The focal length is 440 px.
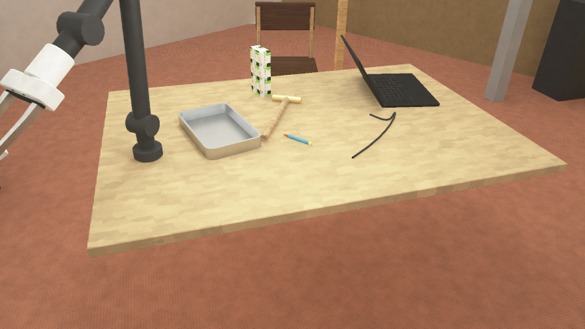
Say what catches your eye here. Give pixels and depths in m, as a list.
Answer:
- laptop (396, 87): 1.779 m
- hammer (279, 113): 1.529 m
- tray (219, 131): 1.453 m

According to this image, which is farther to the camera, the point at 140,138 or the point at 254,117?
the point at 254,117

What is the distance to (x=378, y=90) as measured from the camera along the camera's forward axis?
174.6 centimetres

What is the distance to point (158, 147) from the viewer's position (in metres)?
1.290

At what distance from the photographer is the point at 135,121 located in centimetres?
122.9

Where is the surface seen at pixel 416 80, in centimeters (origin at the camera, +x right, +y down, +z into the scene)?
(52.7, -35.8, 185.2)

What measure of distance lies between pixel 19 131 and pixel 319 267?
1476 mm

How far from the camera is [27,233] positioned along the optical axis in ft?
7.302

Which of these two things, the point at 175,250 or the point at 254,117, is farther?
the point at 175,250

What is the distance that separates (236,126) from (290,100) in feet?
0.886

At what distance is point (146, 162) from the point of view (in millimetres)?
1284

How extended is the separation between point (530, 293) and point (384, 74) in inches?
46.05

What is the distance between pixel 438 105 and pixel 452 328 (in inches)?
35.64

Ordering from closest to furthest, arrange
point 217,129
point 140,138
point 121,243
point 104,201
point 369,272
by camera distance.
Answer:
point 121,243, point 104,201, point 140,138, point 217,129, point 369,272

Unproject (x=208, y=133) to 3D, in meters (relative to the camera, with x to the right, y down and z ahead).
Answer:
(-0.276, -0.102, 1.436)

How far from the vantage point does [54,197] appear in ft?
8.150

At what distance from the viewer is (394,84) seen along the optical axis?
5.928ft

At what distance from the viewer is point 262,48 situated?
1.648m
